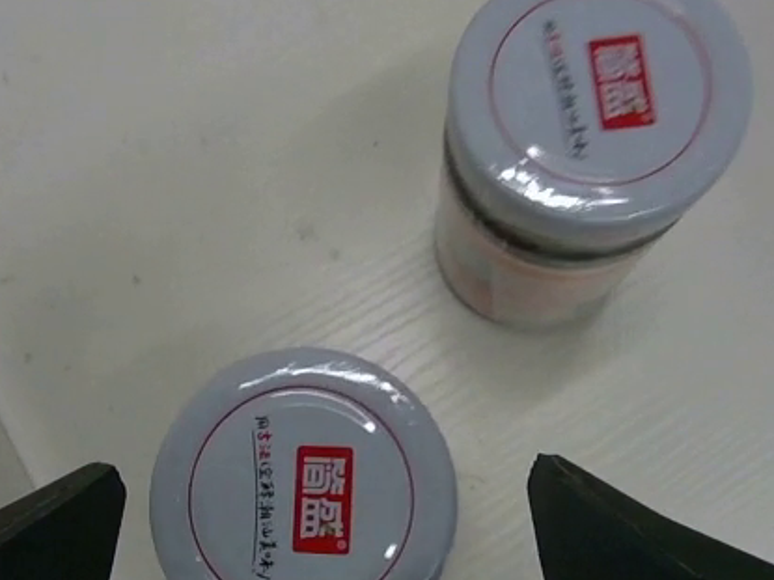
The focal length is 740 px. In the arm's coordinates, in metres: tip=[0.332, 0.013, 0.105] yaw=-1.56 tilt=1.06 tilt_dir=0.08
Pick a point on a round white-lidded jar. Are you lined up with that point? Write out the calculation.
Round white-lidded jar: at (599, 84)
Spot straight below the gripper: (323, 476)
Offset right in the picture: about 0.059 m
Offset up in the picture: about 0.077 m
Picture right, in the arm's axes = (cos(yaw), sin(yaw)) = (cos(-1.56), sin(-1.56)) = (0.011, -1.000)
Picture up, in the arm's axes = (-sin(yaw), cos(yaw)) = (1.000, 0.011)
Move = offset right * picture right + offset up * picture up = 0.059 * (0.011, -1.000) + 0.077 * (1.000, 0.011) = (0.078, -0.058) m
Goal = tip + move = (0.332, 0.013) + (0.078, -0.058) = (0.410, -0.045) m
Length of the move = sqrt(0.078^2 + (-0.058)^2) = 0.097 m
Lined up (within 0.02 m)? 0.097 >= 0.02, so no
